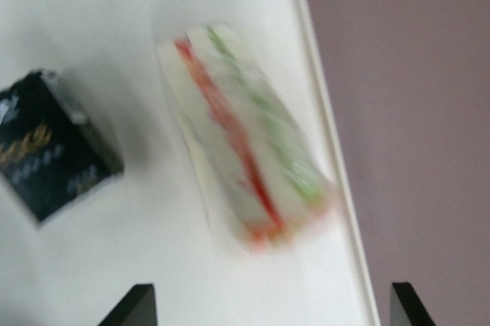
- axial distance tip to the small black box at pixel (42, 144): 74 millimetres
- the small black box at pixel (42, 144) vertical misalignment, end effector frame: up: 47 millimetres
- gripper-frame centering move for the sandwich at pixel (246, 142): left: 21 millimetres and up: 48 millimetres
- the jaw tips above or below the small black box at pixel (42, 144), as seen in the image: below
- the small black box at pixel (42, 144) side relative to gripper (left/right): left
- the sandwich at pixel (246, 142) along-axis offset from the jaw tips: 69 millimetres
